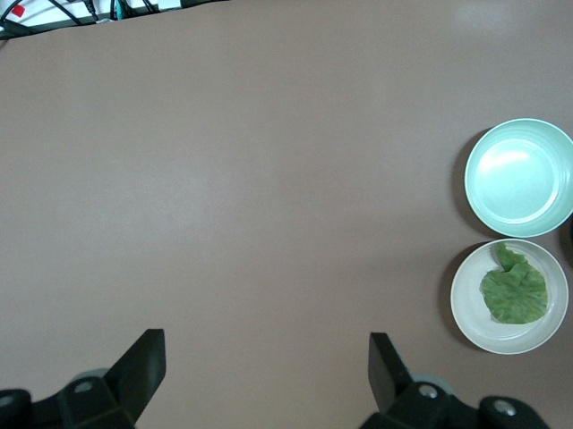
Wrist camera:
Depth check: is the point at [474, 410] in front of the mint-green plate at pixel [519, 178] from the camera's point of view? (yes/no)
Yes
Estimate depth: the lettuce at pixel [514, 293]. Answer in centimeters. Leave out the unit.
58.9
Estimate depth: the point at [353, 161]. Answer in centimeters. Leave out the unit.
59.6
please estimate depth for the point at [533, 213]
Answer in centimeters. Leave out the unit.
59.1
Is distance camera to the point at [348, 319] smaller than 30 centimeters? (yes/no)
No
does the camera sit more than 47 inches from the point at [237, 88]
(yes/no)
No
